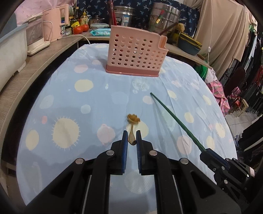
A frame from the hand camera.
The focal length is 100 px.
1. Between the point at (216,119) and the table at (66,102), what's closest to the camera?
The table at (66,102)
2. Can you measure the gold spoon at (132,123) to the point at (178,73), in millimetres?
348 millimetres
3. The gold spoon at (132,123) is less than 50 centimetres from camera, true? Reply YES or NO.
YES
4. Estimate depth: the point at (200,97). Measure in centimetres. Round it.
33 centimetres
